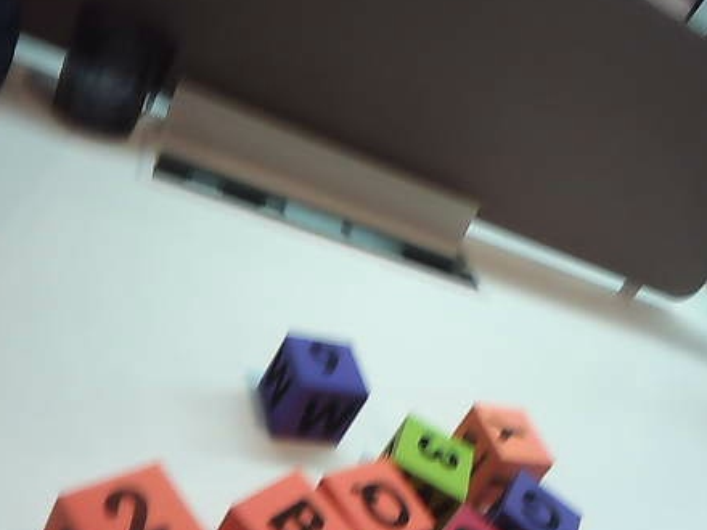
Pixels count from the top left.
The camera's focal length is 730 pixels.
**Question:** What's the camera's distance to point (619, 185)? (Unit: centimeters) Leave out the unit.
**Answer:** 92.0

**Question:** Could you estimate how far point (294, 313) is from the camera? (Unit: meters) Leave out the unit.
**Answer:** 0.612

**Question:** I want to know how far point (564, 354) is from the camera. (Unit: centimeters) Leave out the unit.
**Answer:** 78.0

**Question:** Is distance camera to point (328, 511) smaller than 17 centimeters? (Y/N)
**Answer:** N

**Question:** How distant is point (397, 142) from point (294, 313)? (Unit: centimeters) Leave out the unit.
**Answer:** 30.9

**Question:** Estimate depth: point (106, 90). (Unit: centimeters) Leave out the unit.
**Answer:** 68.6

